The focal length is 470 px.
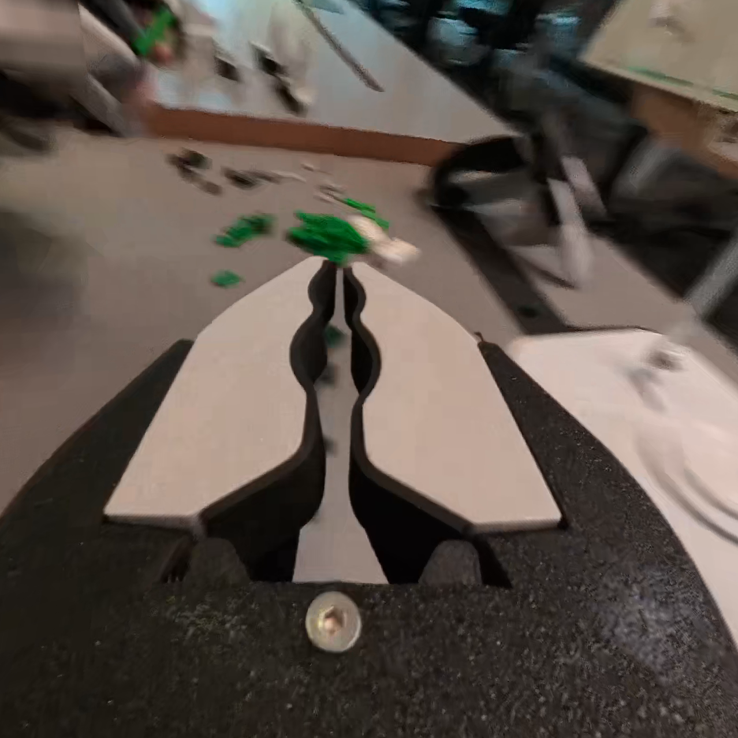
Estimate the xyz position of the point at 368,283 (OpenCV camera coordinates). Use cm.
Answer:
(-0.1, -2.2, 11.1)

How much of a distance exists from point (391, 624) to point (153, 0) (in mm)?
179

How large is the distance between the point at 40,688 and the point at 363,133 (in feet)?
1.675

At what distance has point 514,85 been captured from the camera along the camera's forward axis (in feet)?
11.017

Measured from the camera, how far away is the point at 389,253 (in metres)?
0.355

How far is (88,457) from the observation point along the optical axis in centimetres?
7.1

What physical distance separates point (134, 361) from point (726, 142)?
0.307 meters

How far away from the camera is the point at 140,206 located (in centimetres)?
33.1

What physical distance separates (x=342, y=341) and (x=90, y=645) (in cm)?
24.7

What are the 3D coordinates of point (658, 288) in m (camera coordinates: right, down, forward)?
(0.267, -0.080, 0.446)

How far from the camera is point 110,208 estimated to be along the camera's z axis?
320mm

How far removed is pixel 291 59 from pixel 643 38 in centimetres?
36.8

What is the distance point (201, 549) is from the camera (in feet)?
0.202

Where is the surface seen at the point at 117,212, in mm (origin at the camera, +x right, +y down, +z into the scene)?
(-188, -117, 319)

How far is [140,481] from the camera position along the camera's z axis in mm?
69

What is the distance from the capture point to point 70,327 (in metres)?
0.246

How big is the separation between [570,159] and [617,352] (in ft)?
0.644

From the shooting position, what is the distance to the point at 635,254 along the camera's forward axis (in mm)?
2130
